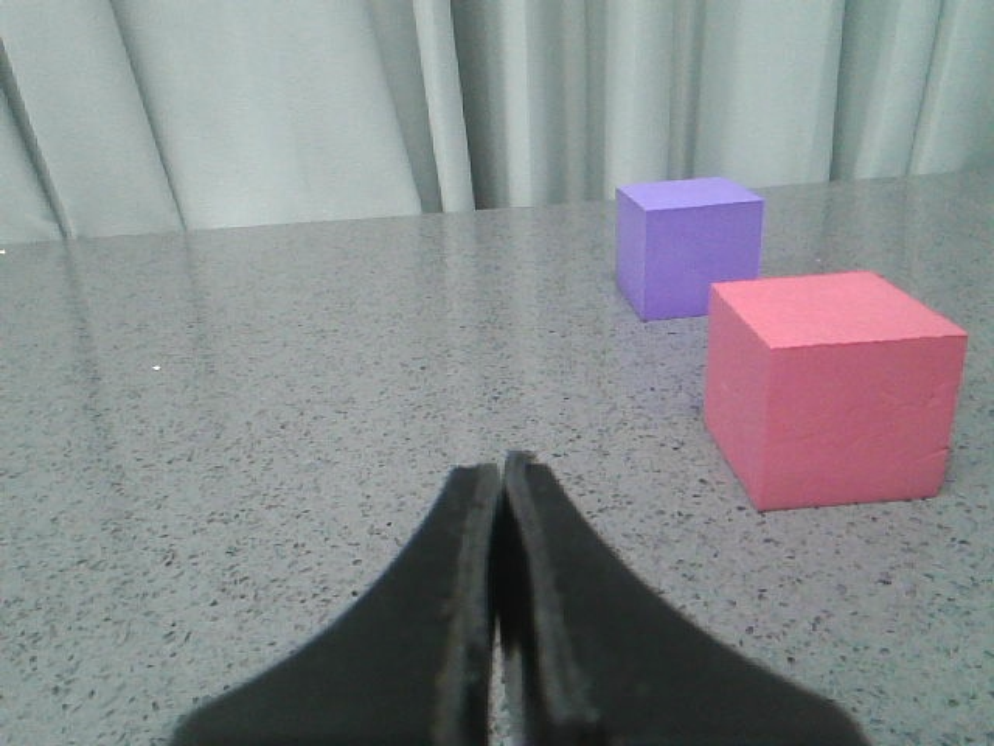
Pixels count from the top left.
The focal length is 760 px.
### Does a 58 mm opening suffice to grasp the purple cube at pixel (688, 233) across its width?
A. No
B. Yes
A

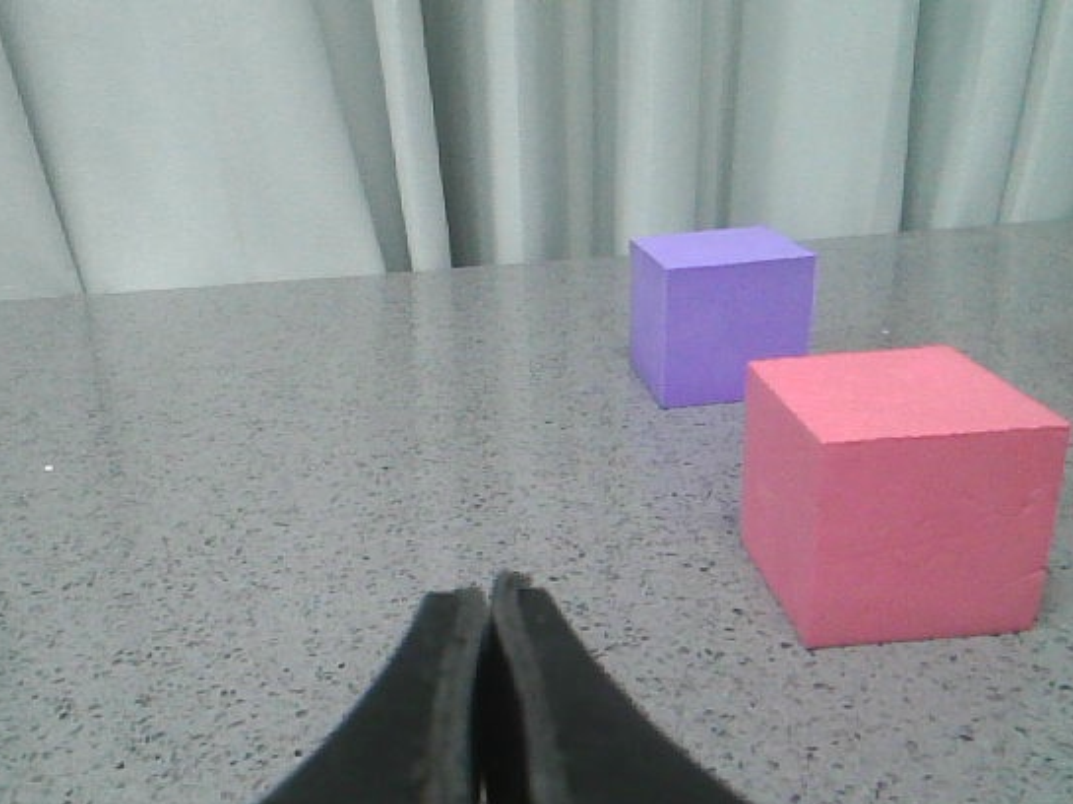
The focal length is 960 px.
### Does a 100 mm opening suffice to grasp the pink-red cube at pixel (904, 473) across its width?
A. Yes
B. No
A

